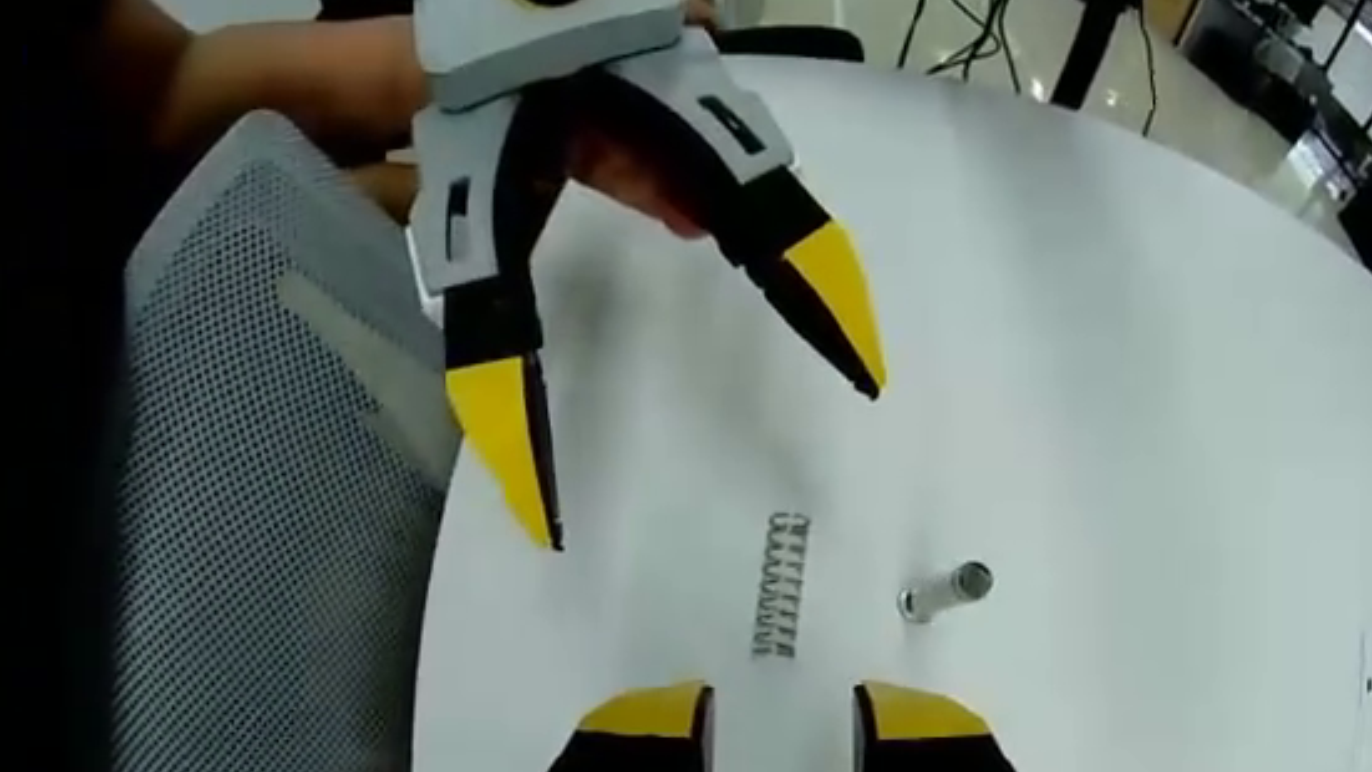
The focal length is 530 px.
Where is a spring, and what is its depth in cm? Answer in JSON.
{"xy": [783, 583], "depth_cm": 19.3}
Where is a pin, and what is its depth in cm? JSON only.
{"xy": [944, 596], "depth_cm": 14.7}
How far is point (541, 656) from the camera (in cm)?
18.2
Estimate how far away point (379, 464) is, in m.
0.20
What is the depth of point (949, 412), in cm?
22.1
